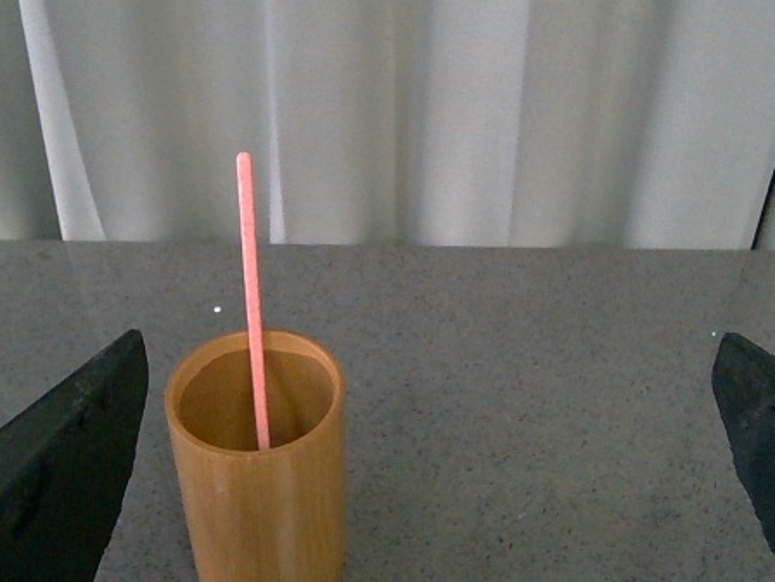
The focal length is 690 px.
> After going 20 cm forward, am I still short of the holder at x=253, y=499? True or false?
False
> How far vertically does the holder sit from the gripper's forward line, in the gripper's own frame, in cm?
Down by 18.6 cm
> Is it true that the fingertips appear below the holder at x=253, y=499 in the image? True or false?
False
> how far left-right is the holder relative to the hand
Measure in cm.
Left by 5.4 cm
